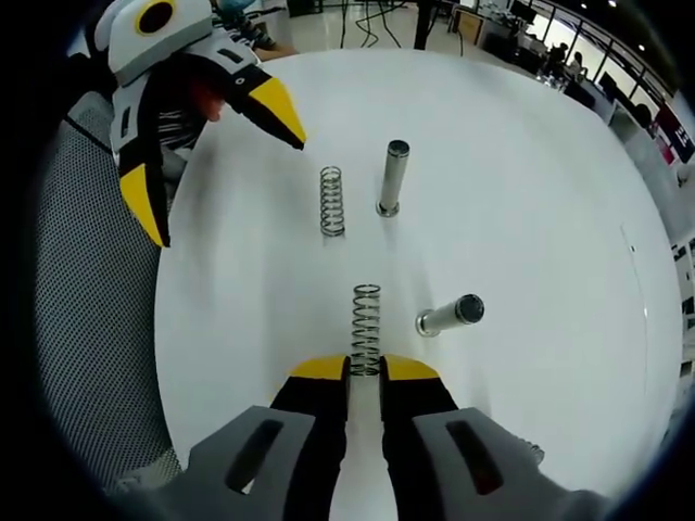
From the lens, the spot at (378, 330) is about 130 millimeters away.
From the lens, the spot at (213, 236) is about 156 millimeters away.
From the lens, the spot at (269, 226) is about 158 millimeters away.
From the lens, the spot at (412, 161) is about 182 millimeters away.
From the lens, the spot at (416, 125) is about 204 millimeters away.
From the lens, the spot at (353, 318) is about 133 millimeters away.
